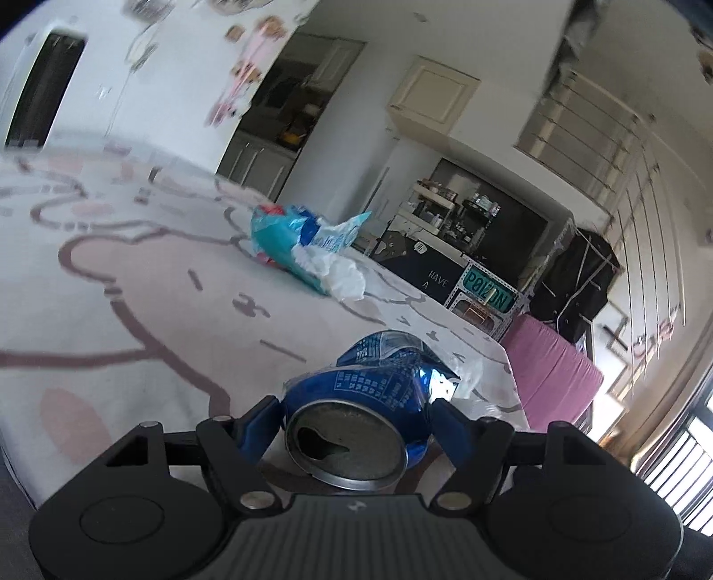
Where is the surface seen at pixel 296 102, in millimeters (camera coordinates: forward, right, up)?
(2320, -508, 1871)

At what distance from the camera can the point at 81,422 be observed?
107mm

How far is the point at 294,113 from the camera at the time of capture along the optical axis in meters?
2.298

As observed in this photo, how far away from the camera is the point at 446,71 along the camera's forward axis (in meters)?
1.701

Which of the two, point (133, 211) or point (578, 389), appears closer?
point (133, 211)

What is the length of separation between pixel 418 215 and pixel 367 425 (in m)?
2.214

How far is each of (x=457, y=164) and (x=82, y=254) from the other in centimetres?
256.7

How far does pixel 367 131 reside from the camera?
2010 millimetres

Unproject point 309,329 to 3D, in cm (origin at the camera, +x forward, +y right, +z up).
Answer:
(30.9, -4.4, -0.4)

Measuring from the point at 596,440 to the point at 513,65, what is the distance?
99.42 inches

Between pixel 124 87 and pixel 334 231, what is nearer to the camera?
pixel 334 231

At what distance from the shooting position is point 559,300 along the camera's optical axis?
5.788 ft

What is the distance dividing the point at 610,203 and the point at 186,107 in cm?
233.5

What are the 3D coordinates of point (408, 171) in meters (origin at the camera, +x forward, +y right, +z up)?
(2.404, 0.410, 1.211)

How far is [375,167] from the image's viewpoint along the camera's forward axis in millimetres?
2373

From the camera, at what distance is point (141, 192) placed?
39.3 cm

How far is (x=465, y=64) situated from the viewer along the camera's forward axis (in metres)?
1.569

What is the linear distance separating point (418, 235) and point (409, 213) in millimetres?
172

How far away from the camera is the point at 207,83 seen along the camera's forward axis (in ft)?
2.874

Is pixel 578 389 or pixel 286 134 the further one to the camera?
pixel 286 134

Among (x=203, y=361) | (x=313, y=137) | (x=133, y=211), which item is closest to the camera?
(x=203, y=361)

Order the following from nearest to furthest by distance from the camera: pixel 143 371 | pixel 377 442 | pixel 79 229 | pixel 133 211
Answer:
pixel 377 442
pixel 143 371
pixel 79 229
pixel 133 211

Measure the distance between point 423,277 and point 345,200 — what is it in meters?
0.811
